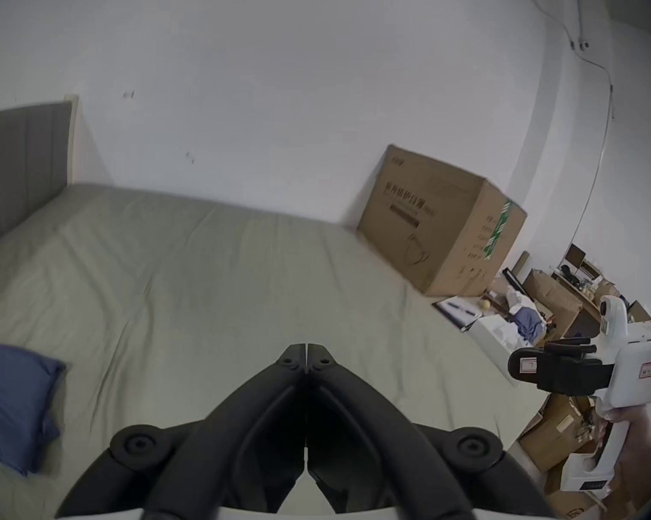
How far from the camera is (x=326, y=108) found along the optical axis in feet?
3.12

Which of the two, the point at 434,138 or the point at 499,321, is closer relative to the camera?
the point at 499,321

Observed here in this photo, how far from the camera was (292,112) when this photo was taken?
913 mm

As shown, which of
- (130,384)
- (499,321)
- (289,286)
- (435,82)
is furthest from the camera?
(435,82)

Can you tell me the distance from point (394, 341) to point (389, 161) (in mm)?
931

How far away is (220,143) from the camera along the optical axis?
87.9cm

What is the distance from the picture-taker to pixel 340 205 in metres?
1.26

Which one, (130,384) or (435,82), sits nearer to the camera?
(130,384)

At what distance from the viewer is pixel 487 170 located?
1530 millimetres

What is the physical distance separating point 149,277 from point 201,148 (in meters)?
0.65

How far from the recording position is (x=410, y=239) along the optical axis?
1.01 metres

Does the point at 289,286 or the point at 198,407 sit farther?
the point at 289,286

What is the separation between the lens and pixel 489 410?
46.2cm

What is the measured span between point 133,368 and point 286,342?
298 mm

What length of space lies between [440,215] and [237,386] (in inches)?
34.58

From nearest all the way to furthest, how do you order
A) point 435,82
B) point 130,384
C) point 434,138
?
point 130,384 < point 435,82 < point 434,138

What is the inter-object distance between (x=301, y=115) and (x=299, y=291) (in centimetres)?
77.1

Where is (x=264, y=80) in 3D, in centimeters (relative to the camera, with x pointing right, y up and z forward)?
(-23.9, 73.6, 79.6)

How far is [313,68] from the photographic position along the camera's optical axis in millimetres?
828

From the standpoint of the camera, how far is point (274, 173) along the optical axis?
3.411 feet

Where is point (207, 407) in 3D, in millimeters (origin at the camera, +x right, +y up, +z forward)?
(-172, -229, 299)

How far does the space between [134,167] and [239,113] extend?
0.52 m

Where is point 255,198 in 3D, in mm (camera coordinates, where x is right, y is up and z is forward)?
(-325, 285, 1070)
